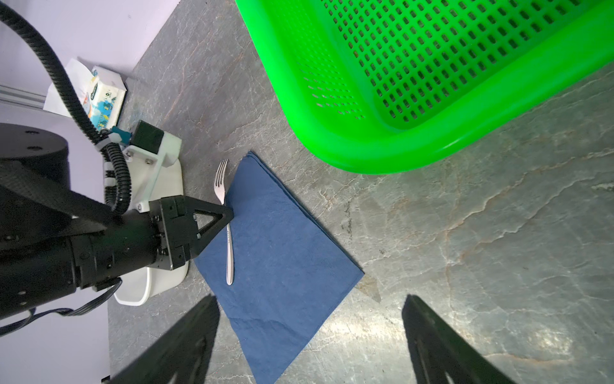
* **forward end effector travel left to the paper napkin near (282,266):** 12.5 centimetres
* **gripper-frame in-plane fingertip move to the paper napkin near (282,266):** left by 3.0 centimetres, down by 10.7 centimetres
